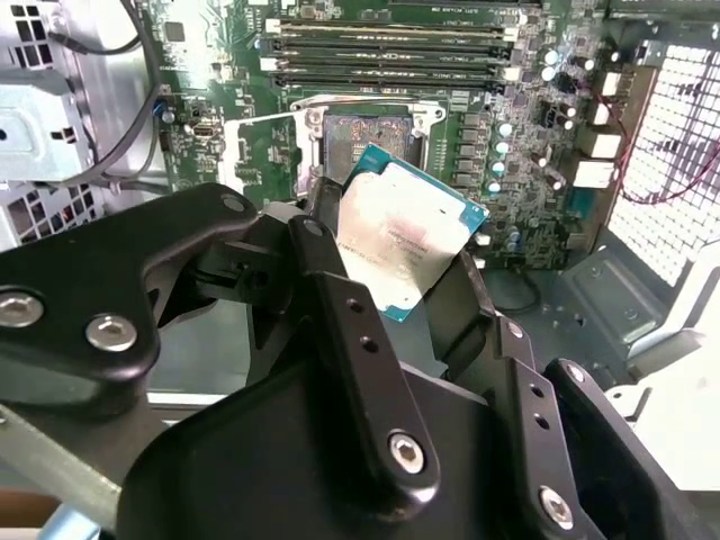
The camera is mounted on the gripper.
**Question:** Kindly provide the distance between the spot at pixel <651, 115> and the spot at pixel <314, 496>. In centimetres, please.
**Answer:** I'd say 28.9 cm.

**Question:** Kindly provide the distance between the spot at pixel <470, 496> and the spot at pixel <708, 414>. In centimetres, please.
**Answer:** I'd say 23.5 cm.

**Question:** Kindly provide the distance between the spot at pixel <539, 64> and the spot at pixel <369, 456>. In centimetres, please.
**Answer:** I'd say 29.2 cm.

